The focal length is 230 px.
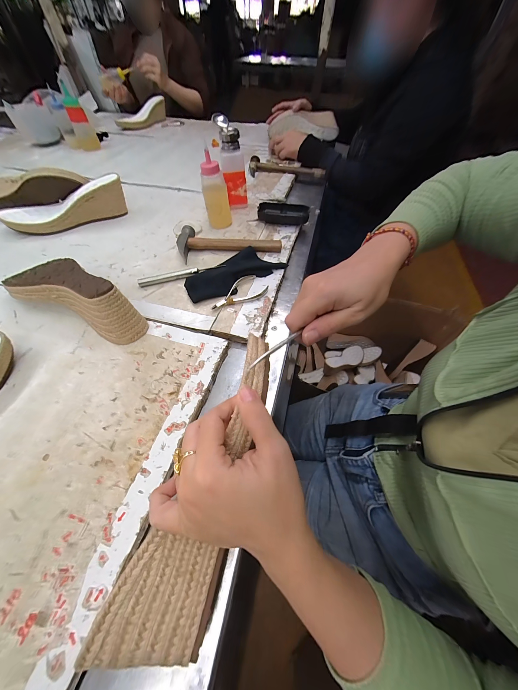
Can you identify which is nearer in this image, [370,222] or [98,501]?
[98,501]

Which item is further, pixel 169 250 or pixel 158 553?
pixel 169 250

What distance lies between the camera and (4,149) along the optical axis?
79.6cm

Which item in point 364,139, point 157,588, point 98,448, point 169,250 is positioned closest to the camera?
point 157,588

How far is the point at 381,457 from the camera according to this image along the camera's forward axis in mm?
298

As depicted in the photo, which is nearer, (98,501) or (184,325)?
(98,501)

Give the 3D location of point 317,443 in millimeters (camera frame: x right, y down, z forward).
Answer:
(114, 191, 444)

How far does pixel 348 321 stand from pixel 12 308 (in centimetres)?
49.1

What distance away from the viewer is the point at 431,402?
0.705 feet

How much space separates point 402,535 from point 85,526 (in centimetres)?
34.3

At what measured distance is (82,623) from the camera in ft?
0.546

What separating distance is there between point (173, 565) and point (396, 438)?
0.272 metres

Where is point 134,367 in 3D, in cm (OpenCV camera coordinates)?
(-16.1, 2.9, 29.5)

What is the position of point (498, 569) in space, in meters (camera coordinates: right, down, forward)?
(0.153, 0.143, 0.146)

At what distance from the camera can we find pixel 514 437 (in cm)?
17.1

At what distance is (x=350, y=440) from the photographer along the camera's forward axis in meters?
0.359

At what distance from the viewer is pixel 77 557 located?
7.36 inches

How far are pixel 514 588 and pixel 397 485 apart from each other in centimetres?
14.3

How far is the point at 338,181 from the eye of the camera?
70.4 centimetres

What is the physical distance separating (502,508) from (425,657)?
0.115 meters

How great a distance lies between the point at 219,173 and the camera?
434mm

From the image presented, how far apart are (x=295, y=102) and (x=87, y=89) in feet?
3.231

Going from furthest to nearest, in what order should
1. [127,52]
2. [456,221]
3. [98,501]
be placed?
1. [127,52]
2. [456,221]
3. [98,501]
